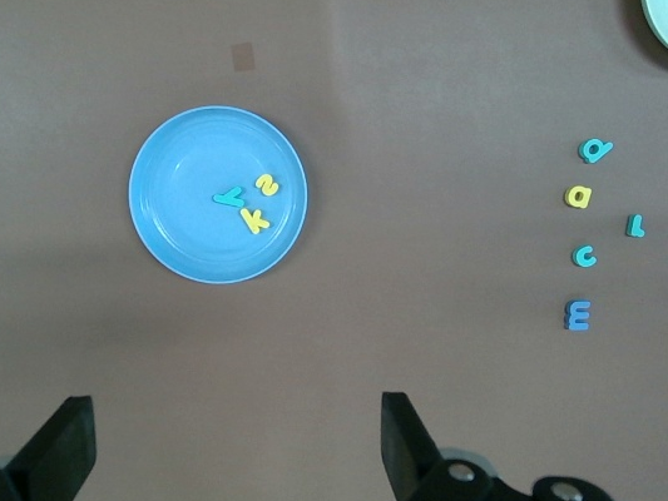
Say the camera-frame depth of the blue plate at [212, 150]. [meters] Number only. 0.551
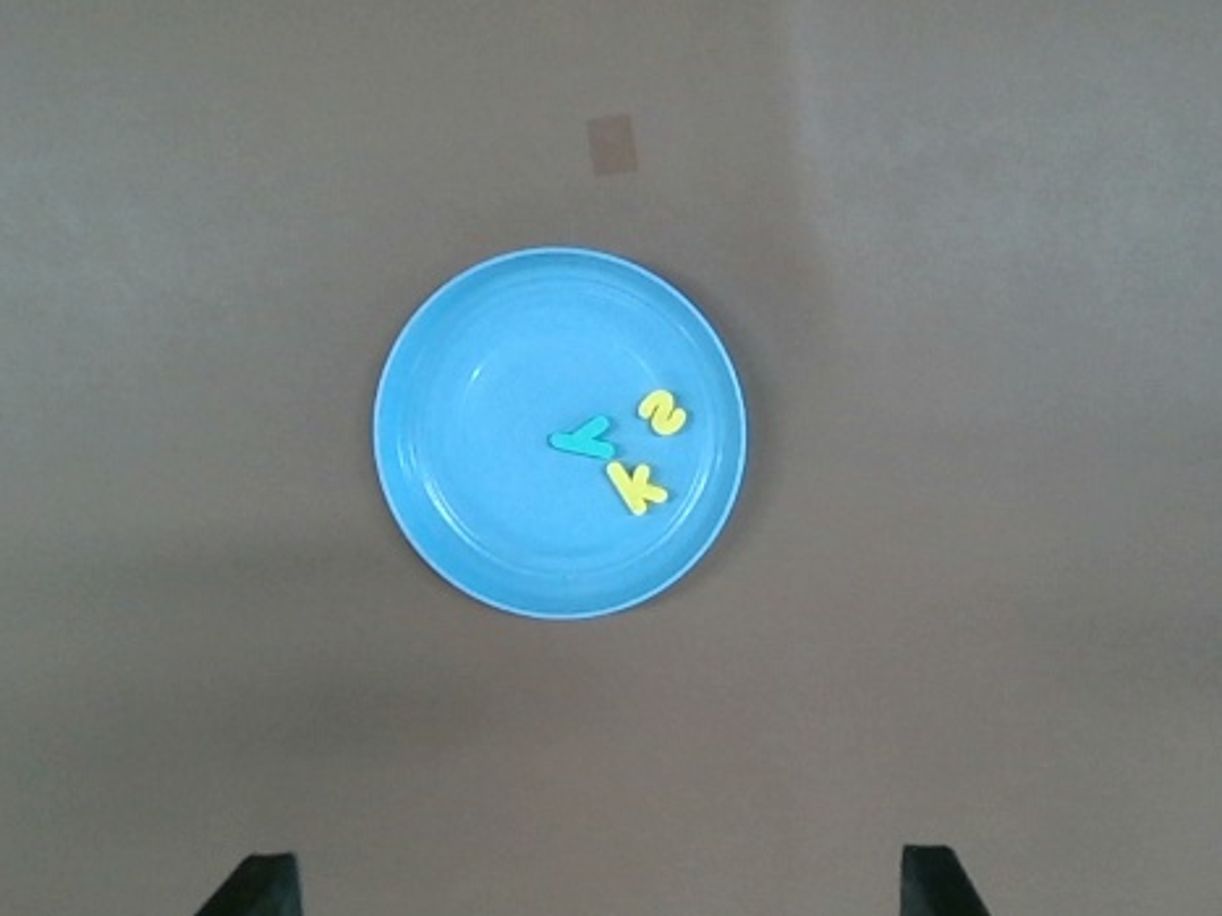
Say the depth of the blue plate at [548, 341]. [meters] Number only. 0.552
